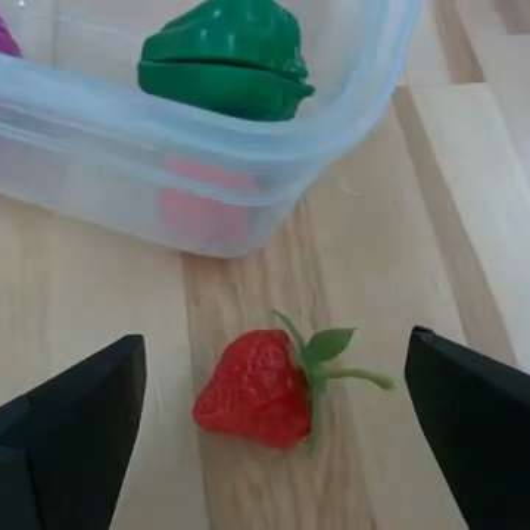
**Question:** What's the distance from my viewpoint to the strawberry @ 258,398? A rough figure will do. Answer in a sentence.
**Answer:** The distance from the camera to the strawberry @ 258,398 comes out to 0.12 m.

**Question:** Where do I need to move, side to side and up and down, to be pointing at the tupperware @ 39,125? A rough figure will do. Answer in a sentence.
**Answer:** To face the tupperware @ 39,125 head-on, the hand should translate 0.05 m left and 0.05 m up.

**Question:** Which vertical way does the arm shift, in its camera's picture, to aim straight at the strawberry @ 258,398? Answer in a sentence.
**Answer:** Judging by the wrist camera, the tool tip reaches alignment with the strawberry @ 258,398 by moving down.

